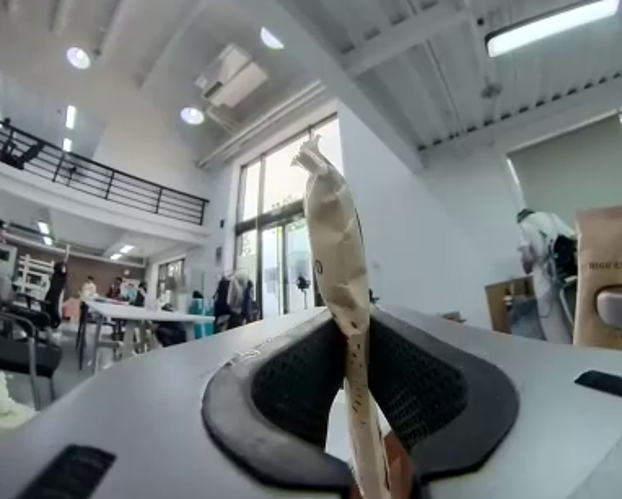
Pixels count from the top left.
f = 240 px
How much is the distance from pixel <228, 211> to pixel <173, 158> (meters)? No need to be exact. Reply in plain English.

About 2.2m, straight-line.

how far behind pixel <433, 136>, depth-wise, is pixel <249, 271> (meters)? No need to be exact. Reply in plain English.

By about 2.9m.

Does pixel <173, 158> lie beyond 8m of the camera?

No

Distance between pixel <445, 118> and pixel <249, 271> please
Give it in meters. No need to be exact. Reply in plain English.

I'd say 4.7m.

